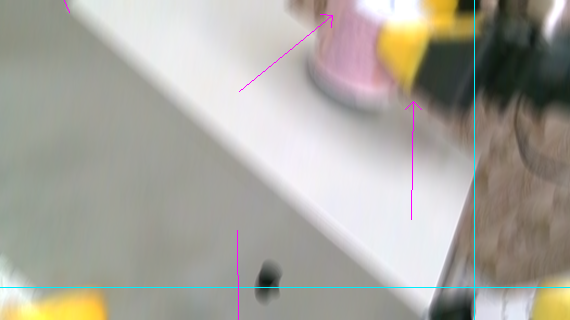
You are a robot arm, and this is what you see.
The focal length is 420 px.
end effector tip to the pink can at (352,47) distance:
22.6 cm
